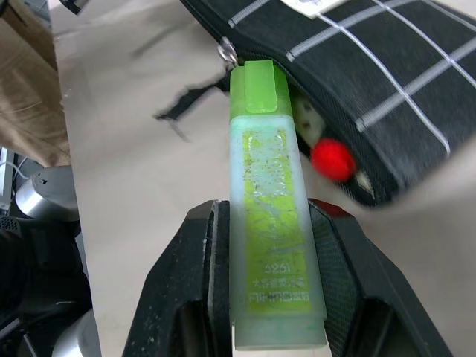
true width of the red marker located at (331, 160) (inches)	0.8
